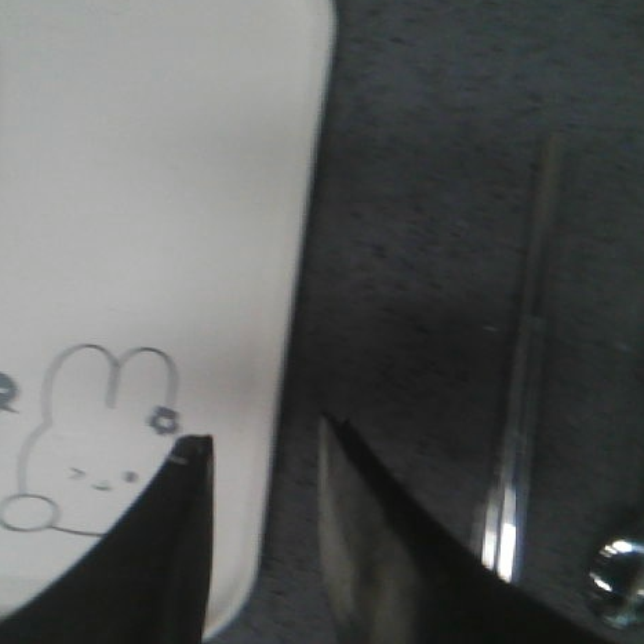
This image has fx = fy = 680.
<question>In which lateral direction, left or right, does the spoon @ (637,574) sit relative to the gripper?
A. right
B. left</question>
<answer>A</answer>
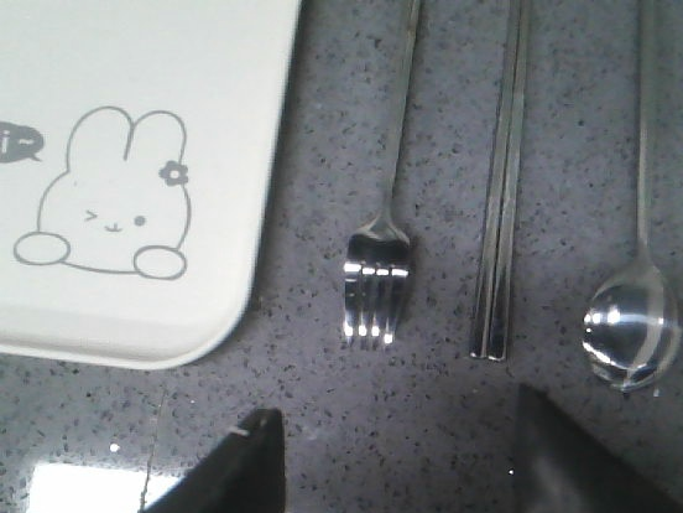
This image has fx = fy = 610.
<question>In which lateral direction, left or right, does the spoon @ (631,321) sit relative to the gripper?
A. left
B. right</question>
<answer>B</answer>
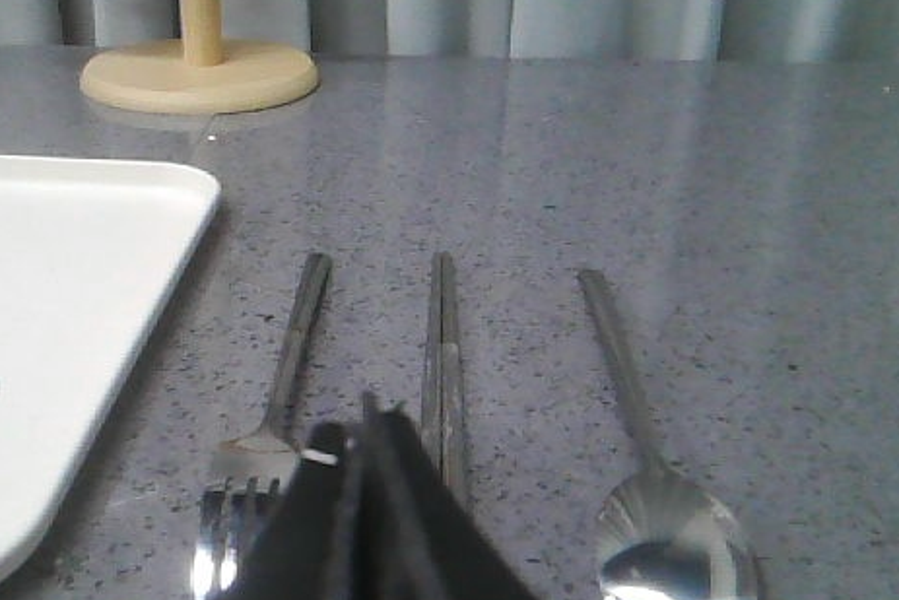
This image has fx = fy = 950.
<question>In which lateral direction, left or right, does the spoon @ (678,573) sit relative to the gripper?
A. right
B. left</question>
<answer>A</answer>
